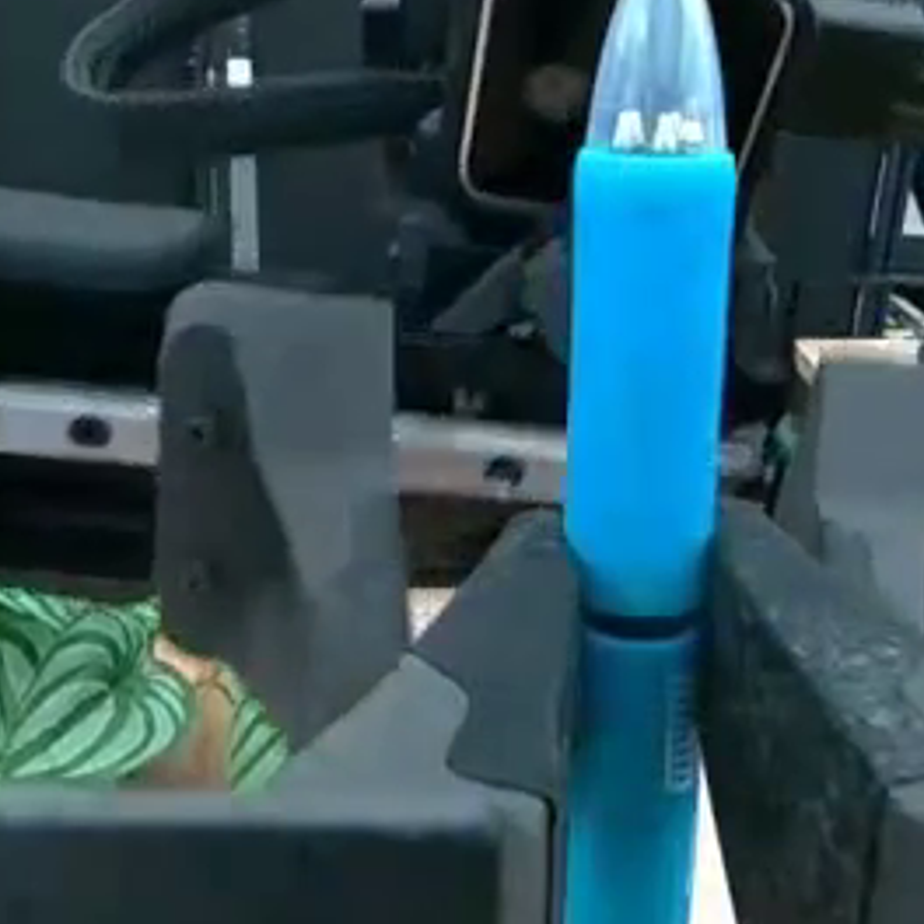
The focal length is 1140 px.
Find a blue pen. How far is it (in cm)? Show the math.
Position in the image: (642, 320)
Edge pixels: (568, 457), (719, 466)
Size in pixels = sqrt((719 - 568)**2 + (466 - 457)**2) = 151 px
Actual size ~ 1.2 cm
Distance = focal length * actual size / size in pixels = 1140 * 1.2 / 151 = 9.1 cm
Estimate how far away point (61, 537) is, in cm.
17.5
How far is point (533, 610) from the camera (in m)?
0.081
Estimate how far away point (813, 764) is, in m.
0.070
